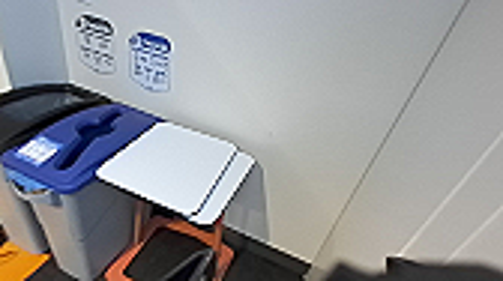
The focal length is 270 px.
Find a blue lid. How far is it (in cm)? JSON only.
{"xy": [61, 159], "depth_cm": 91.3}
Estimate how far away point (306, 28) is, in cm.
90.0
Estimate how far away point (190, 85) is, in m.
1.136
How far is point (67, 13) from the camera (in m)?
1.156
